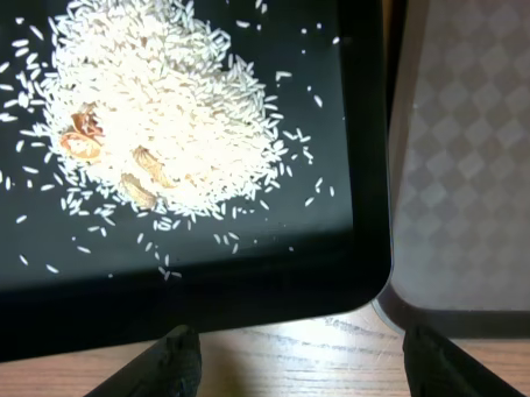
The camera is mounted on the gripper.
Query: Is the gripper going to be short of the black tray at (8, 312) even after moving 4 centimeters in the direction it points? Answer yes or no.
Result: yes
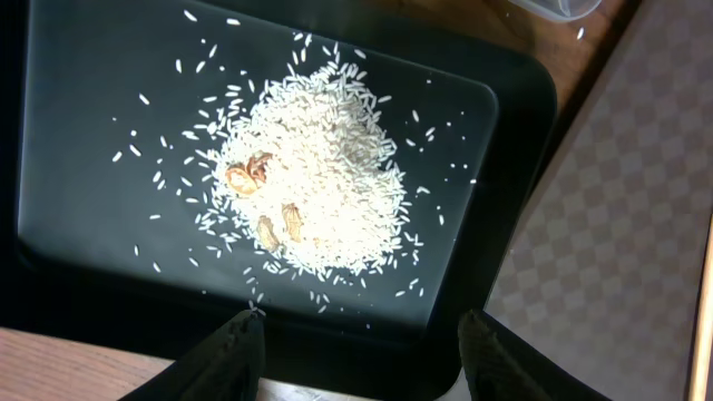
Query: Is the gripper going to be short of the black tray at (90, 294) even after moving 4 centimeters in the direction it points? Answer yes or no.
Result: yes
